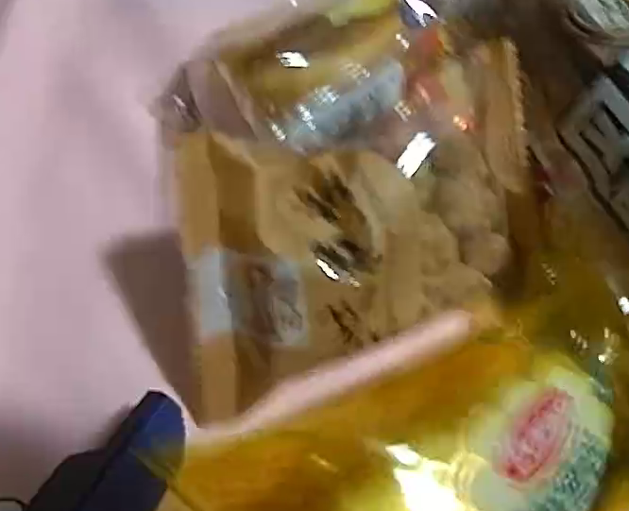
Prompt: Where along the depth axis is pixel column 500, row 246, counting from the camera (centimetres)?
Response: 13.5 centimetres.

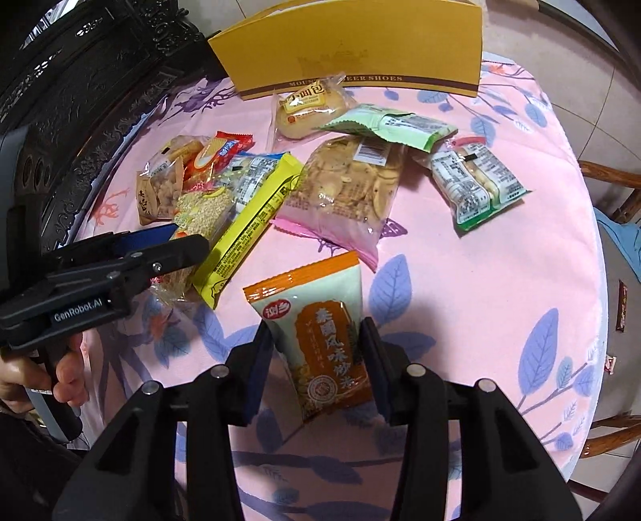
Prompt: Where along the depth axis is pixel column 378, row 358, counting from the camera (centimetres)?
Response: 8.6 centimetres.

